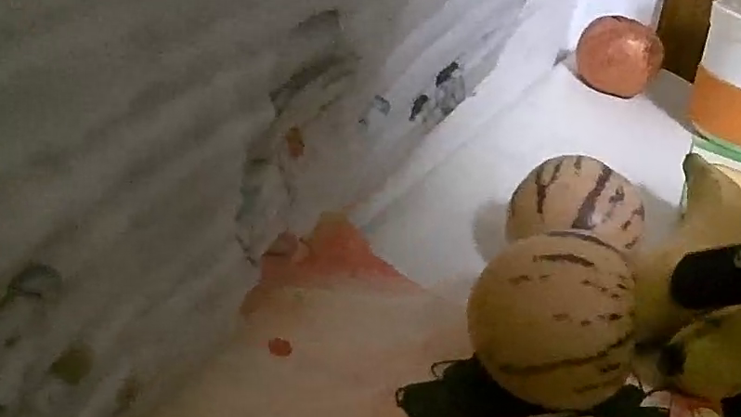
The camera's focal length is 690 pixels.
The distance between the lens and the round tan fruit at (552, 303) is 18.2 cm.
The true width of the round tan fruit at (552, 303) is 4.6 cm.
